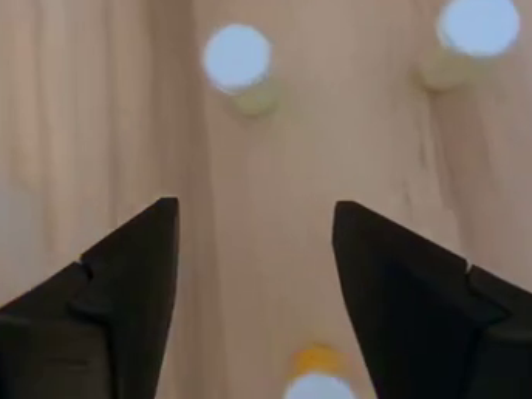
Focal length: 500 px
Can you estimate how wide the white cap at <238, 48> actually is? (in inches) 1.1 inches
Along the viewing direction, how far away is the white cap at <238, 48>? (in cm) 20.1 centimetres
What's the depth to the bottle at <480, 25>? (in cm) 18.6 centimetres
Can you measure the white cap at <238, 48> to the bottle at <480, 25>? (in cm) 9.1 centimetres
